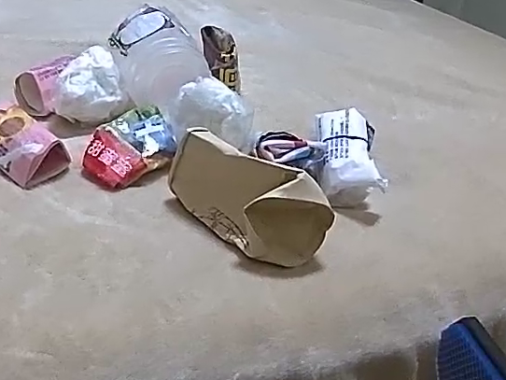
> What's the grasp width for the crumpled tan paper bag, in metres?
Close to 0.052 metres.
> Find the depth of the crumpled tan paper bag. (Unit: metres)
Close to 0.306 metres.
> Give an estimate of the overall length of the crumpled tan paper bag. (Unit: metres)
Around 0.099 metres, longest side.
